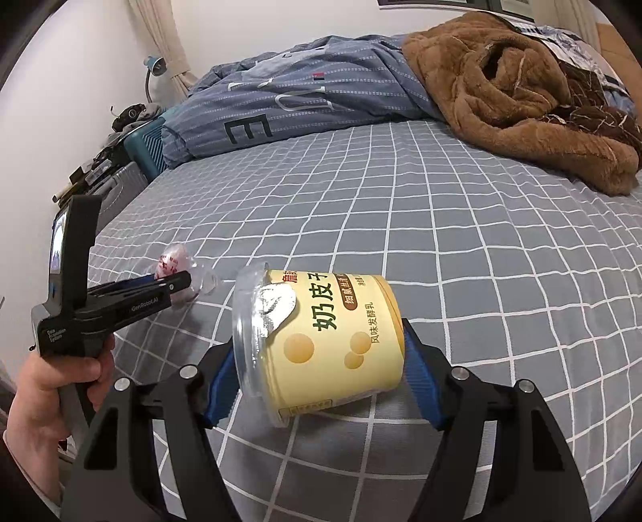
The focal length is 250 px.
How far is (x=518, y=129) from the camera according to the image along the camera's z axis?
313 millimetres

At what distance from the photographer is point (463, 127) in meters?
0.408

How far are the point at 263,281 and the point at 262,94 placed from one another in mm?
717

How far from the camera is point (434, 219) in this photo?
10.09 inches

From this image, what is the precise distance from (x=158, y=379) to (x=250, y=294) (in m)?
0.187

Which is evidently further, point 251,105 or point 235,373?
point 251,105

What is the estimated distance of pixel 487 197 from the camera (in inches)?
10.60

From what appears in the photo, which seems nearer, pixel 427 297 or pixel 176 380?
pixel 176 380

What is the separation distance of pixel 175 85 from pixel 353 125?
996 millimetres

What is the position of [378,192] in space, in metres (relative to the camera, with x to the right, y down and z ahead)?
(0.071, -0.096, 0.327)

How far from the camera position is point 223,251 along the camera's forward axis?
29.9 cm

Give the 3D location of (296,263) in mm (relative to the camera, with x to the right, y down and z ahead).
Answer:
(-31, 2, 252)

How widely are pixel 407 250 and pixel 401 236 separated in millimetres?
23

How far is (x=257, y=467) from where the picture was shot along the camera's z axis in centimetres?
11.6

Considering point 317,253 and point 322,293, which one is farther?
point 317,253

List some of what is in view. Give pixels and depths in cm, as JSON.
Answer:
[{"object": "yogurt cup", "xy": [322, 341], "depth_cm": 9.2}]

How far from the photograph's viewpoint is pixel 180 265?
0.225 metres

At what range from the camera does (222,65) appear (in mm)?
771
